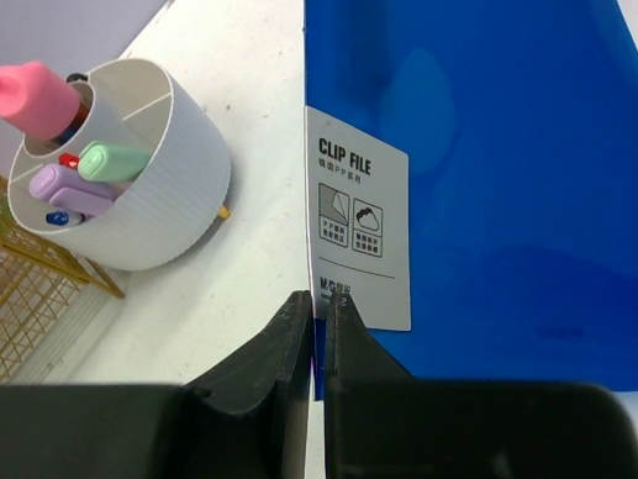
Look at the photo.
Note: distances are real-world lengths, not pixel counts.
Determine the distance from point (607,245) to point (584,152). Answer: 5.8 cm
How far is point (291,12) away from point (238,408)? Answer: 47.0 cm
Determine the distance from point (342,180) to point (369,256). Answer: 2.9 cm
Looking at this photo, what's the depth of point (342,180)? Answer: 17.3 cm
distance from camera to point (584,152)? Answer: 27.0 cm
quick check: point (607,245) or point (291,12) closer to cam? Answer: point (607,245)
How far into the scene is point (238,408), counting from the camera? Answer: 6.5 cm
